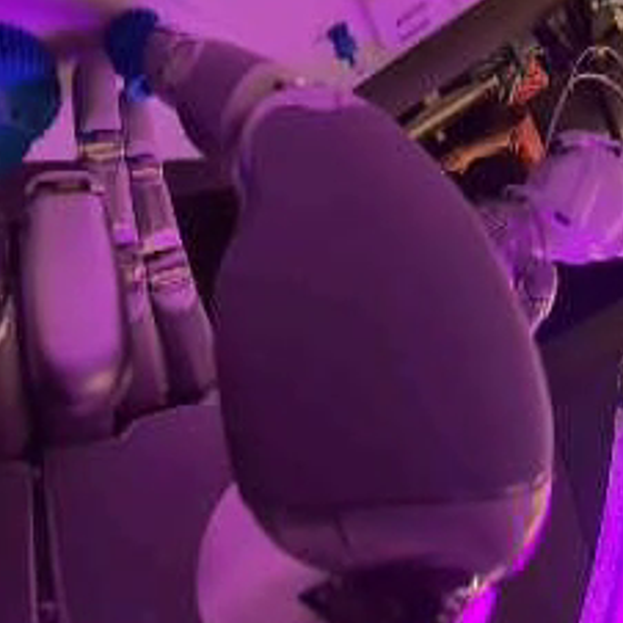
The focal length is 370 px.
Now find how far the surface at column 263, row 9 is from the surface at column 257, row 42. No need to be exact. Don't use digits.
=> twenty-five millimetres
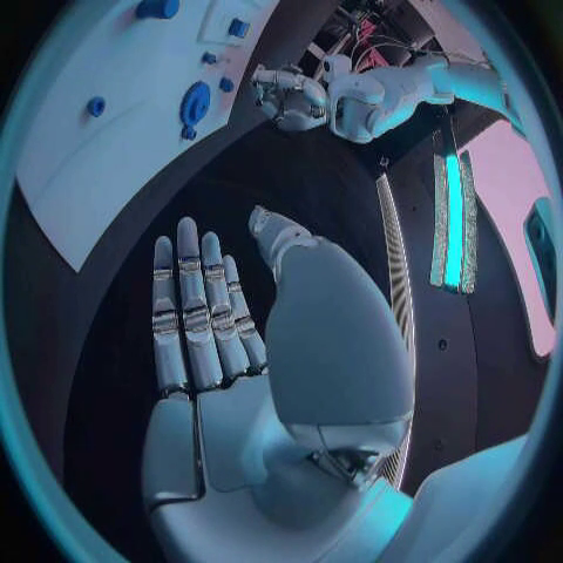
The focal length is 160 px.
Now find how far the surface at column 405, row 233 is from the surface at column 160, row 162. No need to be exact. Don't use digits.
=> two thousand two hundred forty-seven millimetres
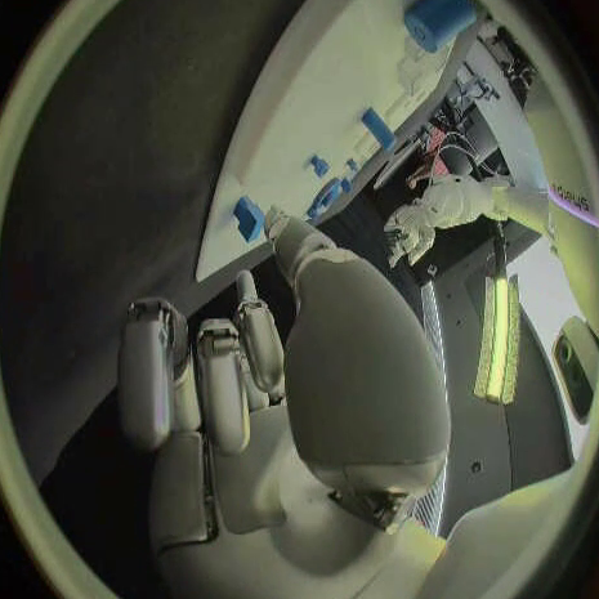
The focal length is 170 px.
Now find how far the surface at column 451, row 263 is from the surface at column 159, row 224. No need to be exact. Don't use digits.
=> three thousand six hundred forty-three millimetres
